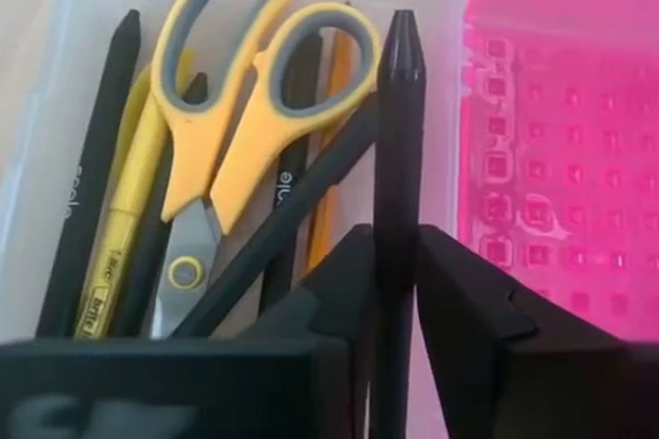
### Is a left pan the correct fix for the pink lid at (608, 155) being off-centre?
no

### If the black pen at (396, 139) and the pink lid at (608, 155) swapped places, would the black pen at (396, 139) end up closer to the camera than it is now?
no

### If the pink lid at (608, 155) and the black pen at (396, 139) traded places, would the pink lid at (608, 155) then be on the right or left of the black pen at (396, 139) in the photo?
left

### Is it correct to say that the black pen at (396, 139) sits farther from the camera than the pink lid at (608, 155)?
no

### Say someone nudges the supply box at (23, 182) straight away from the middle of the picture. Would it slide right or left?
left

